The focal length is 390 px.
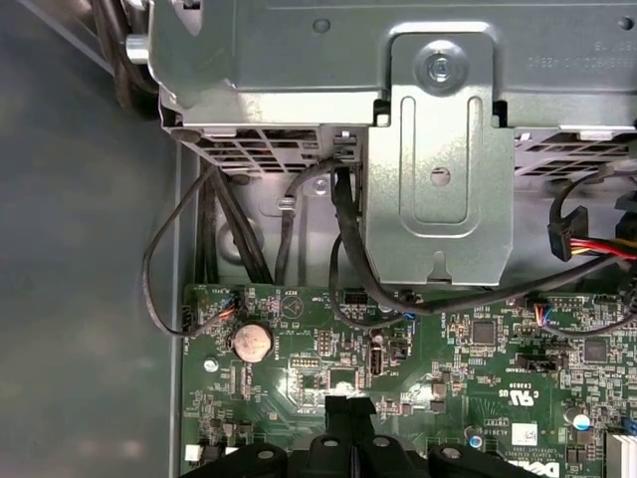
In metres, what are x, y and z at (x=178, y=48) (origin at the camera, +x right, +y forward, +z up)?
(-0.031, 0.086, 0.043)

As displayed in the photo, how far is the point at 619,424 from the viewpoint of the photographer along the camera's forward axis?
20.3 cm

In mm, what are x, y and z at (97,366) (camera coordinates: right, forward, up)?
(-83, 146, -46)

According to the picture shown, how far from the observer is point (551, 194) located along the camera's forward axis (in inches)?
8.81

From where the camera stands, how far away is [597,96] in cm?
13.0

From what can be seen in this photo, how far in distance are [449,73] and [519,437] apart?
0.19 m

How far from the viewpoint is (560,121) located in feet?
0.43

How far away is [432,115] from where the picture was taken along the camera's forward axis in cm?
13.0

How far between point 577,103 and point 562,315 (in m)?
0.12

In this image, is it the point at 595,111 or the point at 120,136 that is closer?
the point at 595,111

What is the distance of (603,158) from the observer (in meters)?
0.17

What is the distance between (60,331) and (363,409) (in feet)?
0.34

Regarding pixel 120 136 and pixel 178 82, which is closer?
pixel 178 82

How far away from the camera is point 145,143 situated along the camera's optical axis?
7.03 inches

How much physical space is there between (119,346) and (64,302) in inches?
1.61

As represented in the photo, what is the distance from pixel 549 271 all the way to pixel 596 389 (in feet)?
0.21

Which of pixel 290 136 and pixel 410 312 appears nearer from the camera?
pixel 290 136

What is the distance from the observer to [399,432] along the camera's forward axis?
20.9 centimetres

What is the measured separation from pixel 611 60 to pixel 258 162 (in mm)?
146

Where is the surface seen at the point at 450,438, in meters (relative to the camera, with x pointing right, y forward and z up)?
(0.070, 0.206, -0.103)

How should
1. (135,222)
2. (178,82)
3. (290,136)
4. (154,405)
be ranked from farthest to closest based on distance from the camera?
(154,405), (135,222), (290,136), (178,82)

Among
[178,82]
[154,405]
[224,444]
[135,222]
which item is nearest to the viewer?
[178,82]

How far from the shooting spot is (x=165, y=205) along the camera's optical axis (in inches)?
7.78
